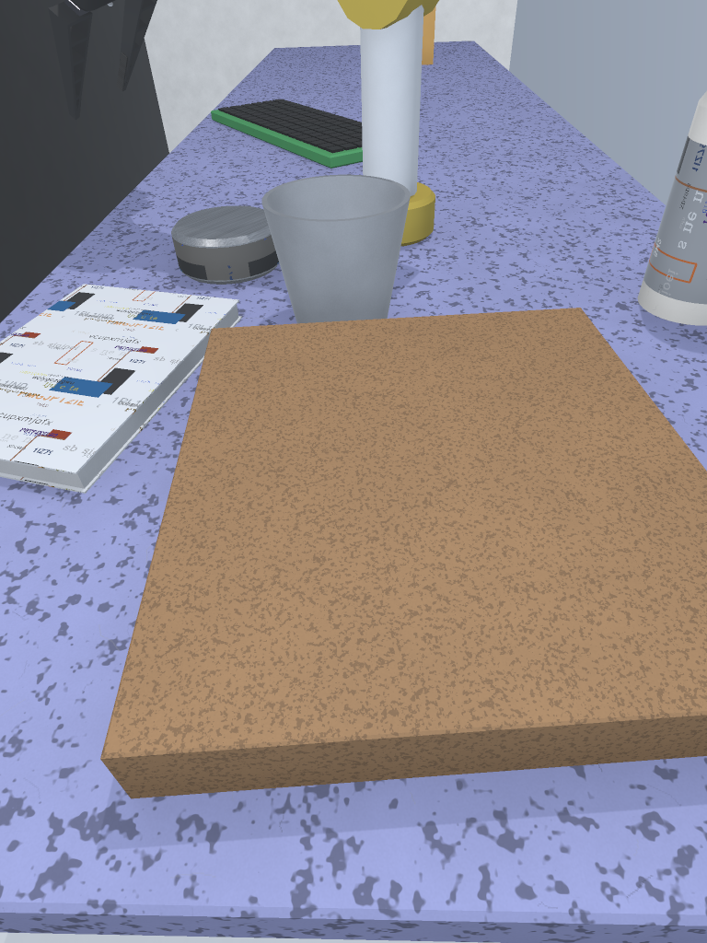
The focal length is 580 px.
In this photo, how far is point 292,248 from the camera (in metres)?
0.34

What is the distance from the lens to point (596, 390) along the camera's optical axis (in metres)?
0.28

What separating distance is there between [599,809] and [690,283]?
328 millimetres

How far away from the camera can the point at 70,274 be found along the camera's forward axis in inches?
18.89

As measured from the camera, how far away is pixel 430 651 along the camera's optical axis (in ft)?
0.58

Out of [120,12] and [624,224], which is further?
[120,12]

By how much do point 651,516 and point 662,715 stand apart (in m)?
0.08

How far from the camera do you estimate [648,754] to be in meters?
0.18

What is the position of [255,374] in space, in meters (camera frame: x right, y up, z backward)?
(-0.050, 0.050, -0.299)

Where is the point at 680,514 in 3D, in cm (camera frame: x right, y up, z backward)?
(12.2, -1.6, -21.7)

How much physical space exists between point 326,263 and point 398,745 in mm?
267

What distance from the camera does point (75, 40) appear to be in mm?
493

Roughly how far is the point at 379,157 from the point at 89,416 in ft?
1.05

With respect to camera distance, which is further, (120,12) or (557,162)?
(120,12)

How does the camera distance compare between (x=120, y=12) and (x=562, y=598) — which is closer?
(x=562, y=598)

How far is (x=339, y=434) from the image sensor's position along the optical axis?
0.852 feet

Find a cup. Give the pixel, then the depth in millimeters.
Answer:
(338, 250), 333 millimeters

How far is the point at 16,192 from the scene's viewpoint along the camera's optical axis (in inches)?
40.51

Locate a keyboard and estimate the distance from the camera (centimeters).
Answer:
(298, 130), 77.3 centimeters
